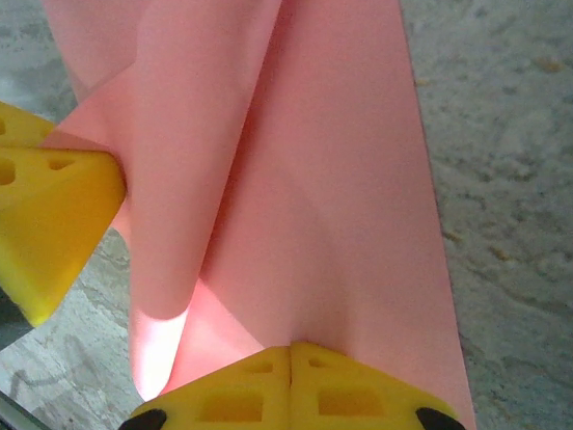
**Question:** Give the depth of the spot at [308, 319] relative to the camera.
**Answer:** The depth is 3.4 inches.

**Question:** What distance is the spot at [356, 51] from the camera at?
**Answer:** Roughly 2.5 inches from the viewpoint.

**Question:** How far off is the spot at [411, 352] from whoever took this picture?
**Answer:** It's about 2.9 inches away.

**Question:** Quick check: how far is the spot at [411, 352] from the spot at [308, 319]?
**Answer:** About 0.9 inches apart.

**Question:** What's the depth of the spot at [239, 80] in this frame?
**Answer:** Somewhere near 2.9 inches.

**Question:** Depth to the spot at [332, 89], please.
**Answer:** Depth: 2.6 inches.

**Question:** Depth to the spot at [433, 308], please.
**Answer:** The spot at [433, 308] sits about 2.7 inches away.

